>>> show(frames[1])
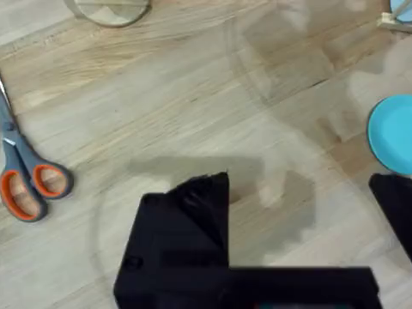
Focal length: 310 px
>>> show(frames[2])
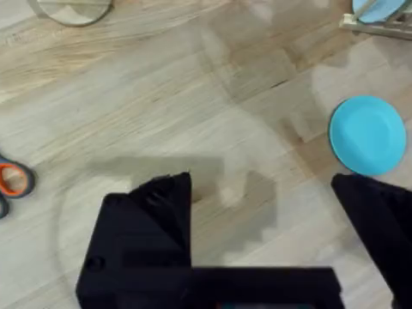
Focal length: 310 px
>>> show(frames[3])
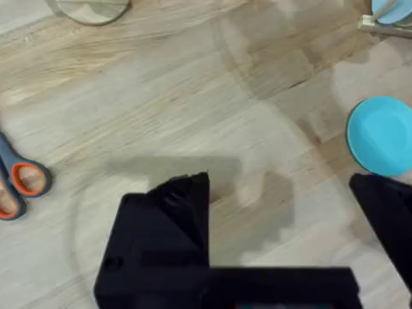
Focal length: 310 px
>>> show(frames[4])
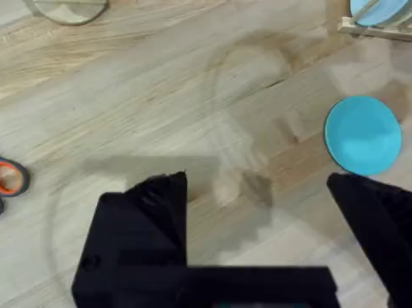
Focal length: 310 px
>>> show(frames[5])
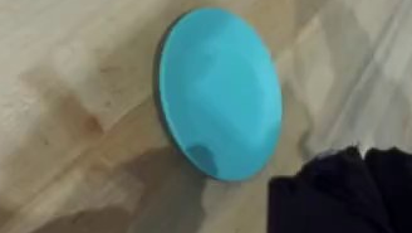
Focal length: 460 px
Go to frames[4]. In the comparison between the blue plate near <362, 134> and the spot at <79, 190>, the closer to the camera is the spot at <79, 190>.
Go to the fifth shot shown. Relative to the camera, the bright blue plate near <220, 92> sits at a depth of 0.301m.
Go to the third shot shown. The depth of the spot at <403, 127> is 0.445m.
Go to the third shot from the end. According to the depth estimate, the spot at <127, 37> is 0.427m from the camera.
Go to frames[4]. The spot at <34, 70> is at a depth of 0.396m.
